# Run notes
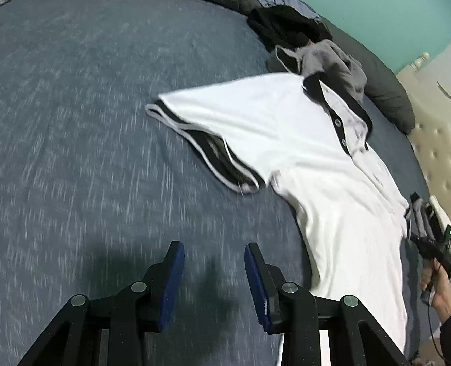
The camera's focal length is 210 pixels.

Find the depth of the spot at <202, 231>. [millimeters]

183

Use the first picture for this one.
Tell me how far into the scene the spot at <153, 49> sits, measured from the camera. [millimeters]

261

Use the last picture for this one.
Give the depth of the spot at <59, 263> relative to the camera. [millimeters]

114

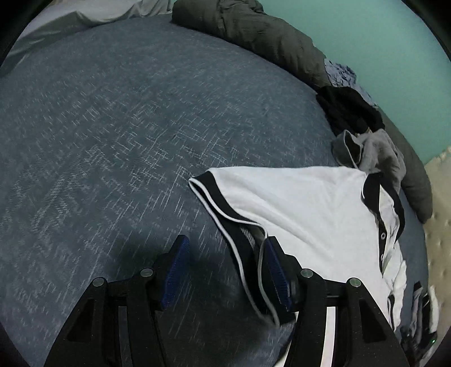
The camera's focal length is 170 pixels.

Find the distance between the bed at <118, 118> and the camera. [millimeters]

146

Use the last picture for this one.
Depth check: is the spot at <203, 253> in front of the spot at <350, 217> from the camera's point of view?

Yes

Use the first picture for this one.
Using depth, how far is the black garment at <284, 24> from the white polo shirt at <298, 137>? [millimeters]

464

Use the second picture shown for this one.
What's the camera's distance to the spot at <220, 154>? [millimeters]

174

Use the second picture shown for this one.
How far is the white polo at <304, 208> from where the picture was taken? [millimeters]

177

